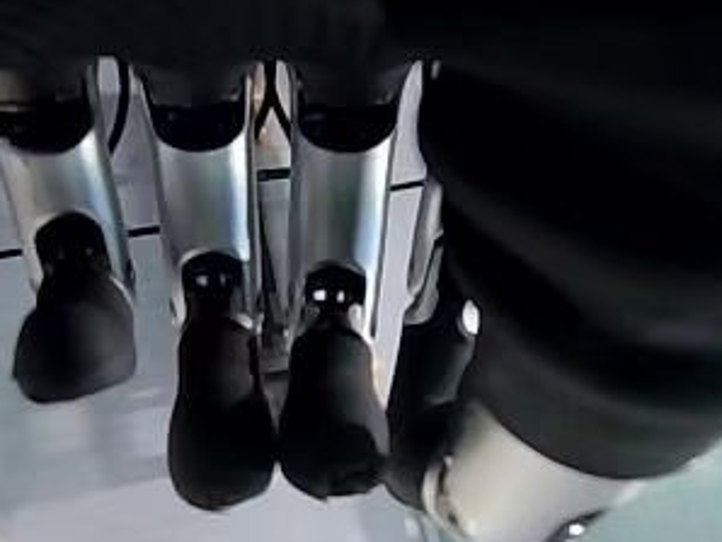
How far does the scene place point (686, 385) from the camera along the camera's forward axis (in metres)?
0.064

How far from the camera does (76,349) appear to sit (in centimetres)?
11.5

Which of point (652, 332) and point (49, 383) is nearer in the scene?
point (652, 332)

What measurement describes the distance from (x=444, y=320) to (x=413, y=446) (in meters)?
0.021

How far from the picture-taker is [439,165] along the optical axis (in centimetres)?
7.0

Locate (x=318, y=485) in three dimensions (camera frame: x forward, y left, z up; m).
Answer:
(0.115, 0.007, -0.034)

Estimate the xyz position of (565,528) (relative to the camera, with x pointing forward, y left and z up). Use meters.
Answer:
(0.094, -0.026, -0.033)

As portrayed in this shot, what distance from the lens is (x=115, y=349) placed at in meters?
0.119

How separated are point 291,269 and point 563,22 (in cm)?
9.1

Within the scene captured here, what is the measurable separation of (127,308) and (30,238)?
0.071ft

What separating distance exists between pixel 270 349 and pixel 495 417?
78mm

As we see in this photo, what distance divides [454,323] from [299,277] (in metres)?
0.031

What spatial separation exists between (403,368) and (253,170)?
1.71 inches

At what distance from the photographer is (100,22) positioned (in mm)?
74

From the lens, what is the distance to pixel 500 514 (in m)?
0.094

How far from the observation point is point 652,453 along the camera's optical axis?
0.241 feet

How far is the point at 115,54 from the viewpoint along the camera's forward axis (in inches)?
3.11

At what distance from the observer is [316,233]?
0.131 meters

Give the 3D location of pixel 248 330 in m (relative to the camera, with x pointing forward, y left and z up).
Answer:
(0.139, 0.021, -0.011)
